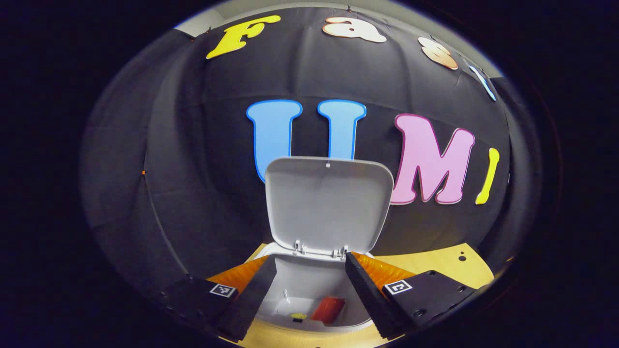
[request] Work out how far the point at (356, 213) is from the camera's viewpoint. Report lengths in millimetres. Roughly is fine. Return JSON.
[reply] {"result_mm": 226}
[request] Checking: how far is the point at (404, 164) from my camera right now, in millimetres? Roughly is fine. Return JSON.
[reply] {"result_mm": 386}
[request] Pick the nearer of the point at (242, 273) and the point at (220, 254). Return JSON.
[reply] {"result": "point at (242, 273)"}
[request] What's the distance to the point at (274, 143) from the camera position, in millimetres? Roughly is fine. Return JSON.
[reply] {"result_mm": 408}
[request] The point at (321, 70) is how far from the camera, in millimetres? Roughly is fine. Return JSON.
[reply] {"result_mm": 339}
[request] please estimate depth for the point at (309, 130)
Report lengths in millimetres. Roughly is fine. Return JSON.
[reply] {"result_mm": 394}
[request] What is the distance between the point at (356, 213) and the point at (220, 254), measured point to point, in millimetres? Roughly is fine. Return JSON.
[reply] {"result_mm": 698}
